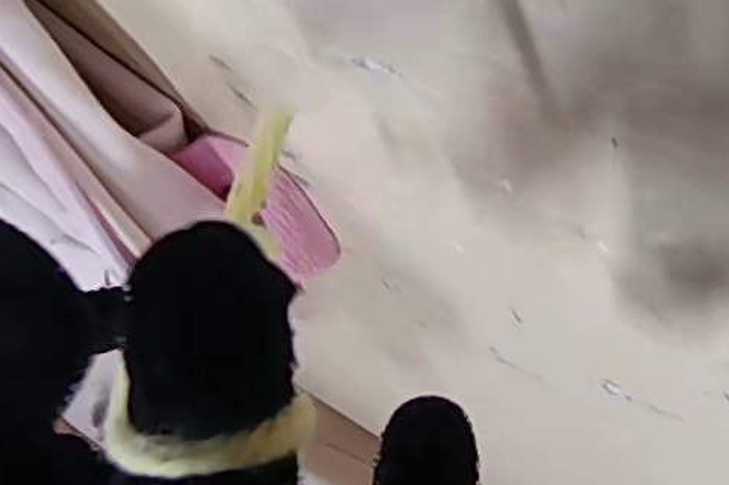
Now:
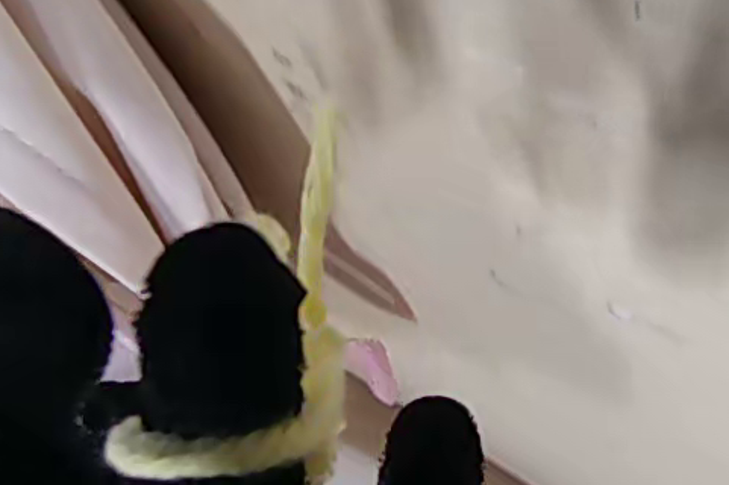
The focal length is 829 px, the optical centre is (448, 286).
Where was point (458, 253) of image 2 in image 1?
[458, 328]
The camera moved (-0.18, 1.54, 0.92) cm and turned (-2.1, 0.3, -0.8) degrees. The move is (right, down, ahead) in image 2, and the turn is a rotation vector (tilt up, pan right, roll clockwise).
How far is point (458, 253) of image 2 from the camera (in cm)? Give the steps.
Same point in image 1: (458, 328)
Lens distortion: small
Corrected for the turn = (458, 328) rotated by (2.1, -0.3, 0.8) degrees = (453, 298)
Disparity in y = 298 − 253 = 45 px
Pixels from centre = 298 − 286 = 12 px
Depth = (focal length × move down − pixels from centre × move ahead) ÷ disparity = (829 × 1.54 − 12 × 0.92) ÷ 45 = (1276.66 − 11.04) ÷ 45 = 1265.62 ÷ 45 = 28.1 cm
